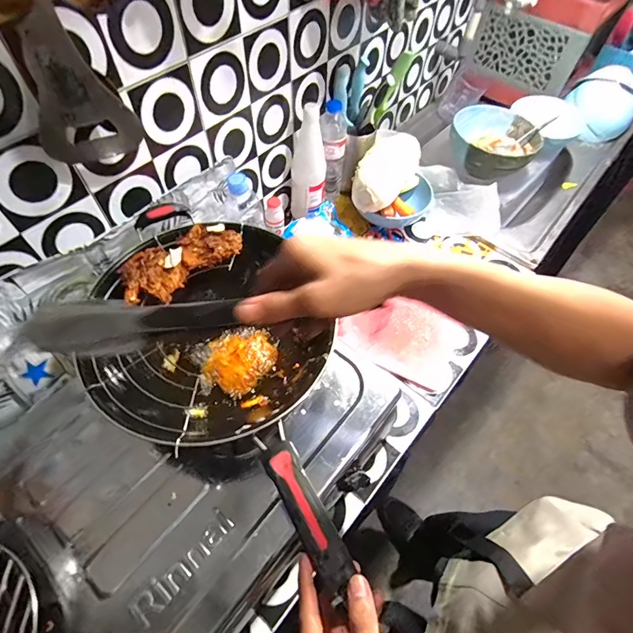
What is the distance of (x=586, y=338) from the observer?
30.2 centimetres

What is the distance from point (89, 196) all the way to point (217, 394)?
12.47 inches

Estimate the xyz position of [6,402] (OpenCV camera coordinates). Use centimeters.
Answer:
(-48.5, 13.4, 59.7)

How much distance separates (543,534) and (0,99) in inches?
30.71

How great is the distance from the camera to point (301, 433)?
528 millimetres

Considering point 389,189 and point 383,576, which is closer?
point 389,189

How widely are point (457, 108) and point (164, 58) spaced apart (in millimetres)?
808

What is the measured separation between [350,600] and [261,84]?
27.27 inches

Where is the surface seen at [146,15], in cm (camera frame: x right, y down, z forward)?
(-19.7, -34.9, 44.2)

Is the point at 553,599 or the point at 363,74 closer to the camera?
the point at 553,599

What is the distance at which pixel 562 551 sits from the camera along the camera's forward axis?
0.45 meters

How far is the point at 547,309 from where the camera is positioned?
0.970 feet

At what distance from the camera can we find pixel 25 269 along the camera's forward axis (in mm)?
499

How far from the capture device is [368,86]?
2.797 feet

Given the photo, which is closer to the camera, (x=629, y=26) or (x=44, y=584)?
(x=44, y=584)

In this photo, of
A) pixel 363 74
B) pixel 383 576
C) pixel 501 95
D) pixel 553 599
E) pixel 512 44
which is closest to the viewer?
pixel 553 599

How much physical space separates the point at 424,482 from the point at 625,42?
143.0 centimetres

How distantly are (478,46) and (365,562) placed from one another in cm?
151.9

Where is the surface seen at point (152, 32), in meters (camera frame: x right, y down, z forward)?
(-0.196, -0.338, 0.455)

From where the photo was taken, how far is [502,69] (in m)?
1.04

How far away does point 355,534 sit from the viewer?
1262 millimetres

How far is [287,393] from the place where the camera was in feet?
1.63

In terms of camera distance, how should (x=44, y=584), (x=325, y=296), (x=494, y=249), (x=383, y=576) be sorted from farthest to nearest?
(x=383, y=576) > (x=494, y=249) > (x=44, y=584) > (x=325, y=296)
